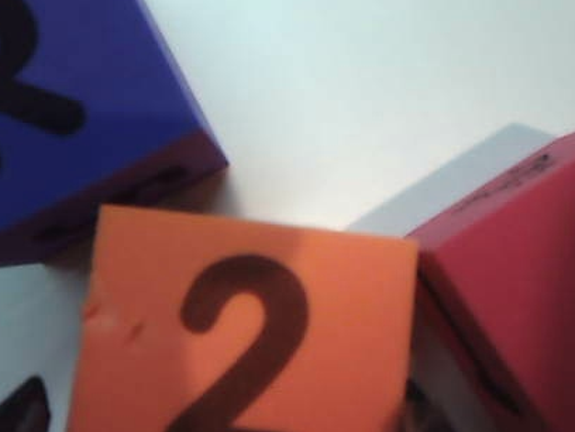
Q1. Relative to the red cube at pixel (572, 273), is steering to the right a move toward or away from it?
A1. toward

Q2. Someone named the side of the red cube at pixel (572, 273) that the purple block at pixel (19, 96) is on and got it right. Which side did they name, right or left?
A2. left

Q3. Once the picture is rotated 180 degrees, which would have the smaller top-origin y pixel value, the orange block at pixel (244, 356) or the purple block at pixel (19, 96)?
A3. the orange block

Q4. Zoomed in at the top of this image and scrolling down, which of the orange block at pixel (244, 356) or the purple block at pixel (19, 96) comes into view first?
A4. the purple block

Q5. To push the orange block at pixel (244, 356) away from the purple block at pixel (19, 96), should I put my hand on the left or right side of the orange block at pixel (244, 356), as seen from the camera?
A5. left

